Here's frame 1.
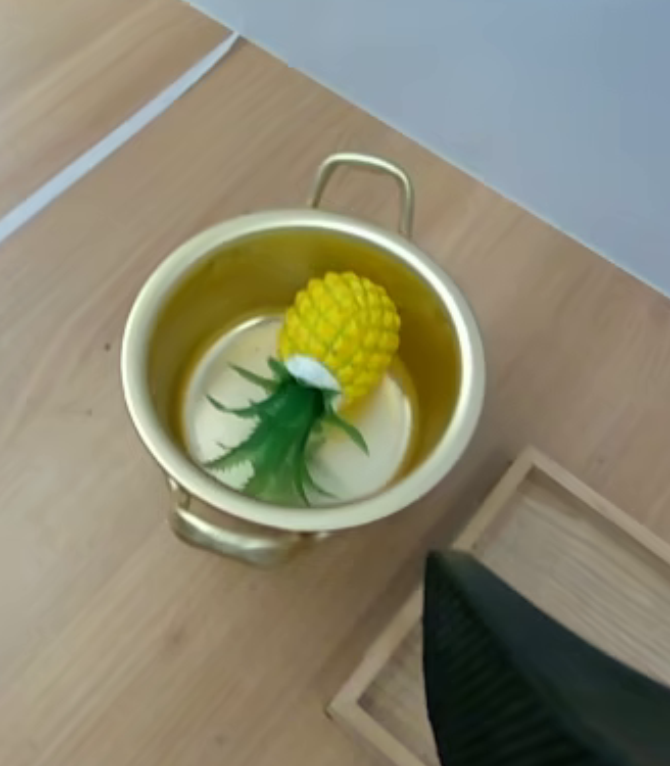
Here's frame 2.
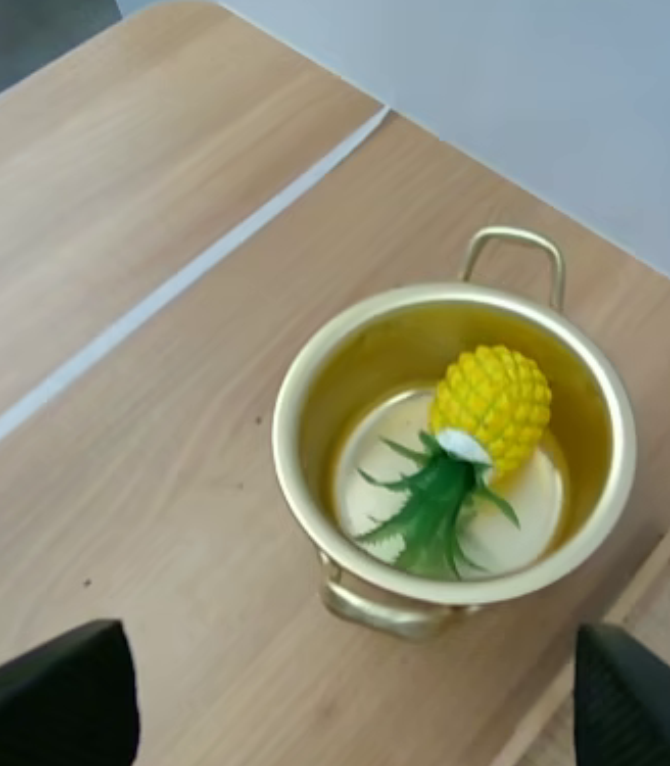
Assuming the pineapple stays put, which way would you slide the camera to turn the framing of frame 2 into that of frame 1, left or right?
Right
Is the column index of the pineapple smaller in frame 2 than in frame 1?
No
